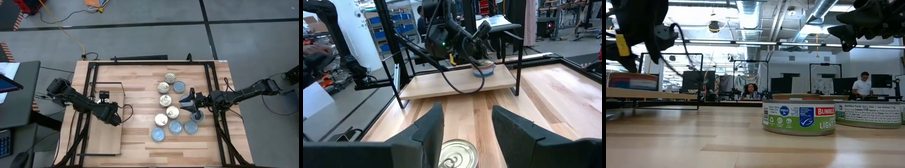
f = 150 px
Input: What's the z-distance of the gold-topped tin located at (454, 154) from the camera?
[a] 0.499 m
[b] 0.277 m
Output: b
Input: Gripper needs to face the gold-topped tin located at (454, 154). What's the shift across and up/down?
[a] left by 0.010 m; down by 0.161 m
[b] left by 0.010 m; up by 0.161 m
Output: a
